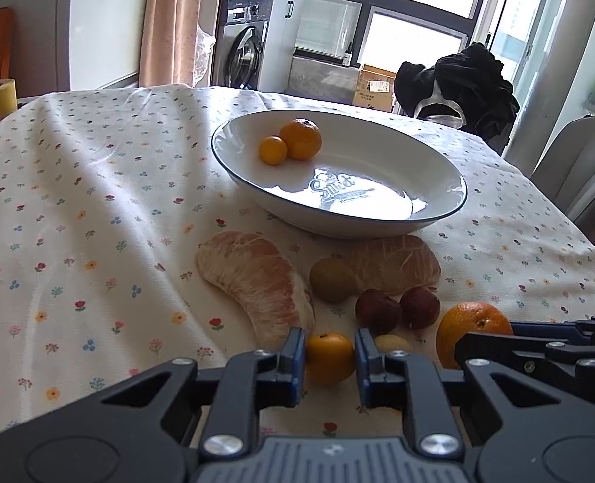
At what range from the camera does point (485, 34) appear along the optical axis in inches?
80.80

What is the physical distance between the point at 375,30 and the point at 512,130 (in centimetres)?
175.0

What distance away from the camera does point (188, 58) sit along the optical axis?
116.9 cm

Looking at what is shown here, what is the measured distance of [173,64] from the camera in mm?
1100

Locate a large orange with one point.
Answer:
[473, 328]

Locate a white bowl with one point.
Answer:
(435,216)

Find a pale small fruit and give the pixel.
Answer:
(393,344)

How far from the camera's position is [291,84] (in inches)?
107.78

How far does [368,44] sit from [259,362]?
292.7 cm

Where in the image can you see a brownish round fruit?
(332, 278)

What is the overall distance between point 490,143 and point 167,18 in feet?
3.888

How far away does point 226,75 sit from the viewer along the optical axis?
5.381 ft

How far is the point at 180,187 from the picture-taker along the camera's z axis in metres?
0.284

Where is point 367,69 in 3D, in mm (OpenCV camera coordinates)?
(469, -1215, 2361)

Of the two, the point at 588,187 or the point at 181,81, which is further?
the point at 181,81

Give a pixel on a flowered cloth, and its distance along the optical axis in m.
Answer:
(63,216), 0.231 m

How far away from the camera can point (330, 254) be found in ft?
0.812

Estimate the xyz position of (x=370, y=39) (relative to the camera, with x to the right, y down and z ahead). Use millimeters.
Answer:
(531, -1554, 2495)

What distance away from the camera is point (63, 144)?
291 mm

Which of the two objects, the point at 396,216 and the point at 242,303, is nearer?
the point at 242,303

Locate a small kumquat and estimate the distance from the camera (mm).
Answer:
(273,150), 311 mm

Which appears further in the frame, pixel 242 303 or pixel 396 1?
pixel 396 1

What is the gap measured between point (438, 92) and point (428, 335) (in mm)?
1140
